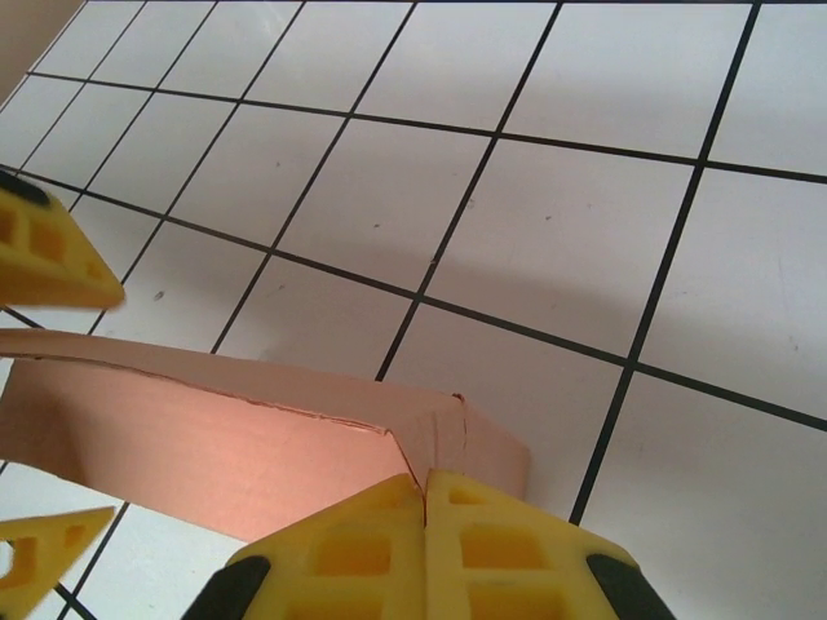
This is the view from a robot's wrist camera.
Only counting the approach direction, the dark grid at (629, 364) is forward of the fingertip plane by 10.5 cm.
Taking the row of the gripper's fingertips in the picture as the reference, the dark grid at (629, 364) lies above it.
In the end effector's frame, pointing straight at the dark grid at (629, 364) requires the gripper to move down.
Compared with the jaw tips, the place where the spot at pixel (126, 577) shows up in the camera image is lower.
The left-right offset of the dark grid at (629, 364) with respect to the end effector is 8.4 cm to the right.
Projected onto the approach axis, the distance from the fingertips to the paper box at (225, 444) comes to 2.7 cm.
